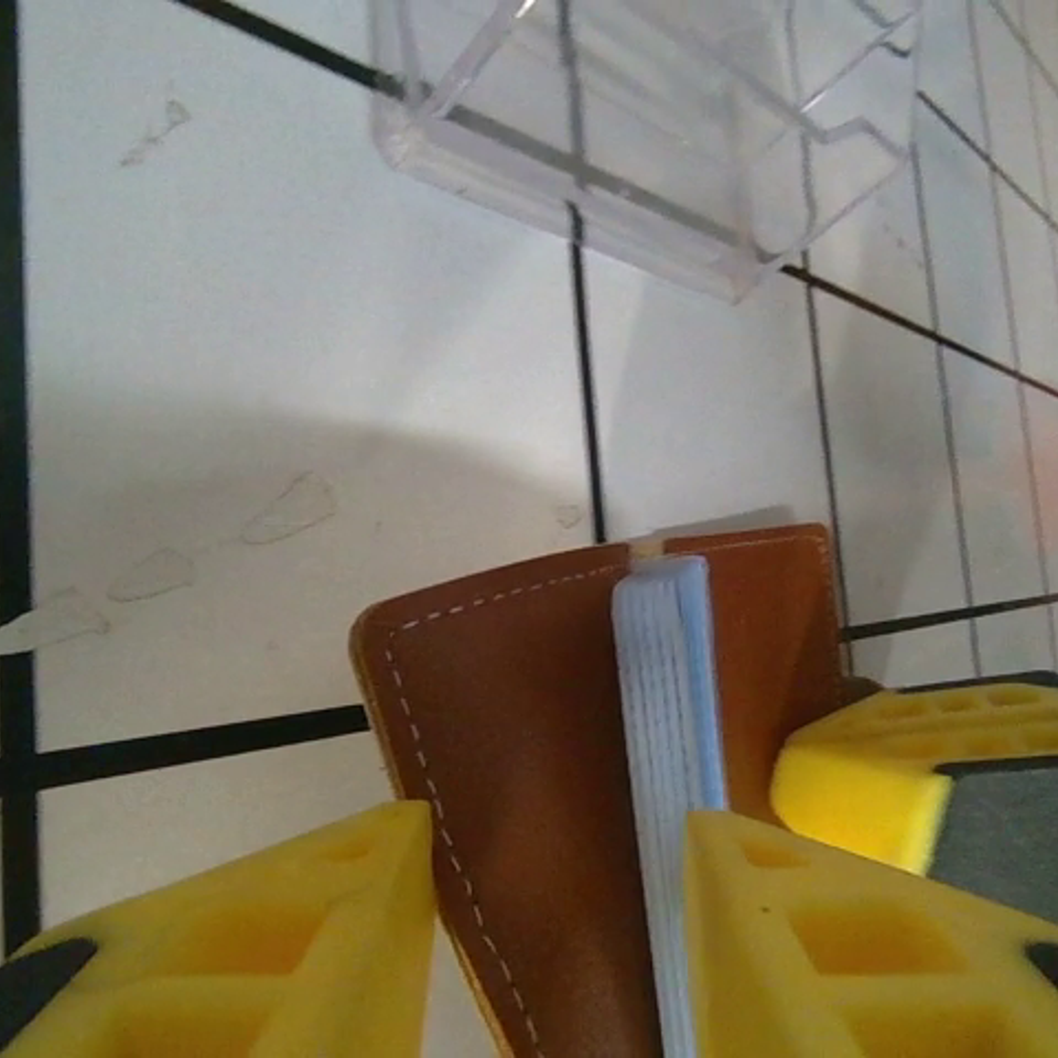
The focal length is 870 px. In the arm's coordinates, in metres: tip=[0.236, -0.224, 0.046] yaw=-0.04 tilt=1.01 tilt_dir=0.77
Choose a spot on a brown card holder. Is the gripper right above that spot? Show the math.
Brown card holder: pixel (486, 671)
Spot straight below the gripper: (342, 819)
Offset right in the picture ≈ 0.009 m
Offset up in the picture ≈ 0.019 m
Picture right, in the arm's axes = (cos(yaw), sin(yaw)) = (cos(-0.04), sin(-0.04)) = (0.999, -0.040)
Picture up, in the arm's axes = (-sin(yaw), cos(yaw)) = (0.040, 0.999)
Move = offset right * picture right + offset up * picture up = 0.009 * (0.999, -0.040) + 0.019 * (0.040, 0.999) = (0.010, 0.019) m
Goal = tip + move = (0.236, -0.224) + (0.010, 0.019) = (0.246, -0.205) m
Length of the move = sqrt(0.010^2 + 0.019^2) = 0.021 m
Lined up (within 0.02 m)? 0.021 >= 0.02, so no
